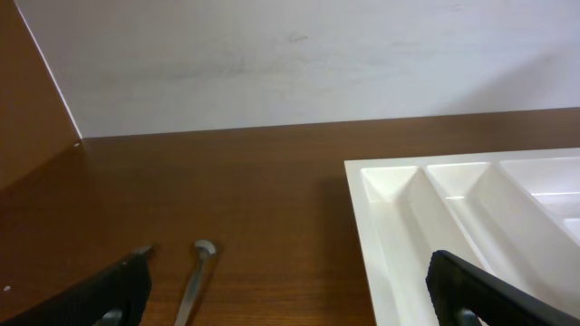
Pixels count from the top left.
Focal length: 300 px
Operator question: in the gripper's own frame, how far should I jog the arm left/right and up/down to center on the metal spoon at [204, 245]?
99mm to the left / 161mm down
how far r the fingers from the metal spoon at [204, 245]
268mm
